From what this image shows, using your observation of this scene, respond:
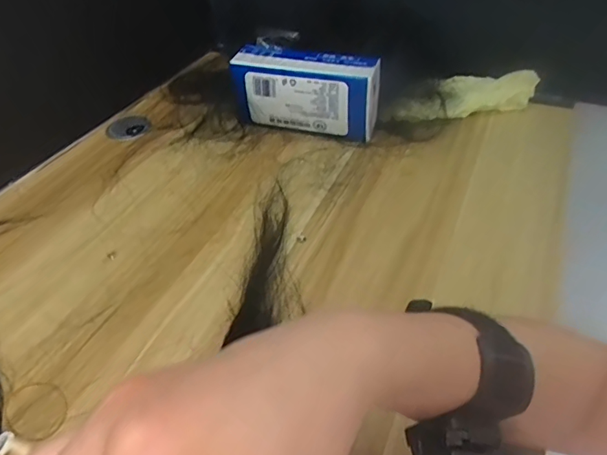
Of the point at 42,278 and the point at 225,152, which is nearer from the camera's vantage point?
the point at 42,278

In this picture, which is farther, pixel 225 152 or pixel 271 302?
pixel 225 152

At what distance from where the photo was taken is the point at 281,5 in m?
0.808

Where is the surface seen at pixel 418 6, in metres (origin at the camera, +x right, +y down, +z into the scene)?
(0.129, -0.247, 0.537)

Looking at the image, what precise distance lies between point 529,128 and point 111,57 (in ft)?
2.328

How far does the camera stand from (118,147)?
612mm

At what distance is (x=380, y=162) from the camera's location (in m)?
0.561

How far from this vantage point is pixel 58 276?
0.451m

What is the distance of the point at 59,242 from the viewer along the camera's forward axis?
48.3 cm

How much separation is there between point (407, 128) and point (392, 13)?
14.4 centimetres

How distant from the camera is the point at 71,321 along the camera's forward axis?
413mm

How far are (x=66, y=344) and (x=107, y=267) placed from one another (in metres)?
0.083

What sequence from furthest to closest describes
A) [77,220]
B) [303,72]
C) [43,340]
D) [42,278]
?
[303,72]
[77,220]
[42,278]
[43,340]

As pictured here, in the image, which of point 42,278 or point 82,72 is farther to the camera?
point 82,72

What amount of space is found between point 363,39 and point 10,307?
23.35 inches

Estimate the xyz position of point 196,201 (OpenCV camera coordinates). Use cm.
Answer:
(-11.9, -2.8, 53.4)

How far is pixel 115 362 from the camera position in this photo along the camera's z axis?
0.393 m

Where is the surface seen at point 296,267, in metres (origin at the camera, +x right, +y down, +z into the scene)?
(-0.006, 0.037, 0.448)

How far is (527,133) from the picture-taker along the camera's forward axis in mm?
658

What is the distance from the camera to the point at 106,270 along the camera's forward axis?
0.453 metres

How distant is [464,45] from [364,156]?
176 mm

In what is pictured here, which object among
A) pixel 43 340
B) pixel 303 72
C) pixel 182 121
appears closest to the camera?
pixel 43 340

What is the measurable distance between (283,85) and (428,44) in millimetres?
206
